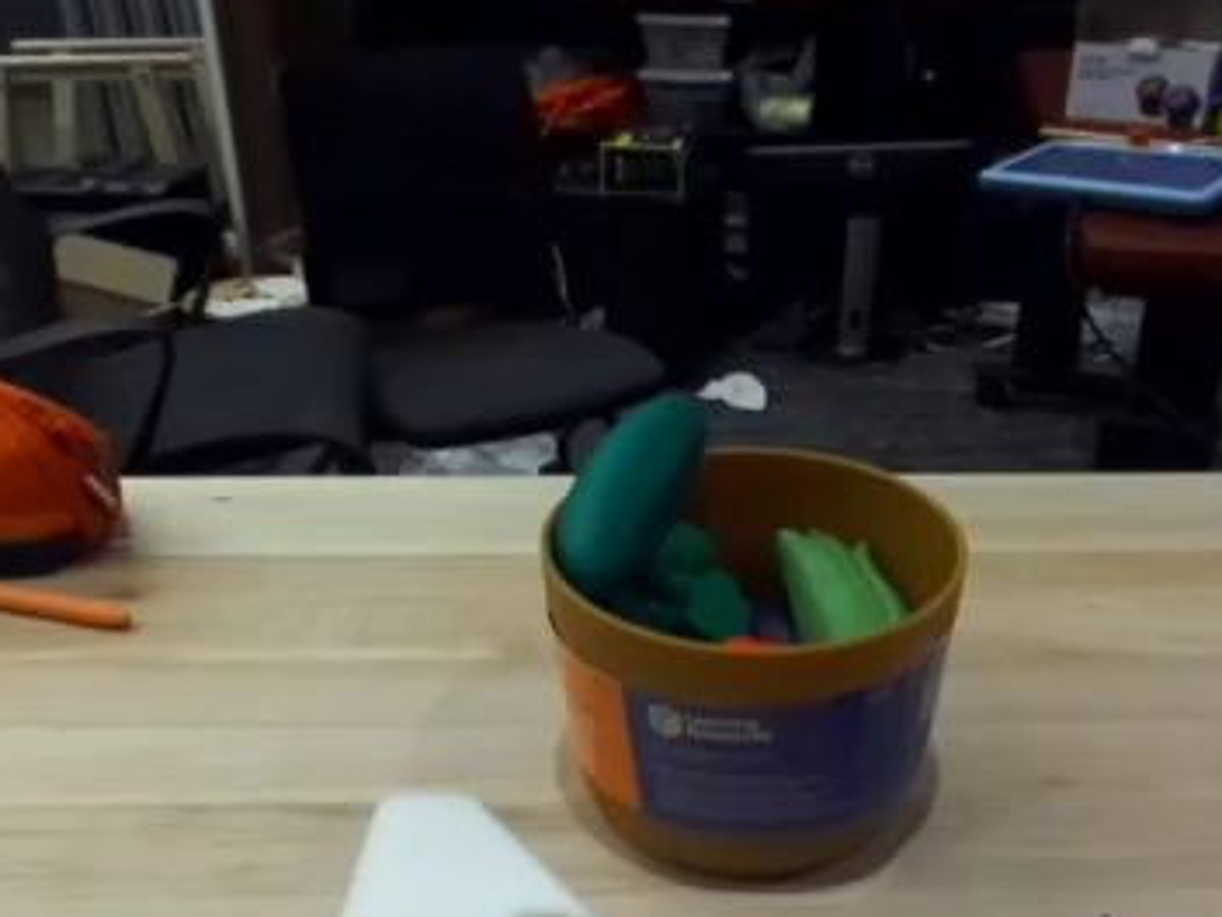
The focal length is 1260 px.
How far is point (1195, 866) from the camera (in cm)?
41.8
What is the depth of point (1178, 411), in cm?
164.2
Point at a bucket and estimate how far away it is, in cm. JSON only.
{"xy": [748, 748], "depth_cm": 37.9}
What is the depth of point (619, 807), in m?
0.42
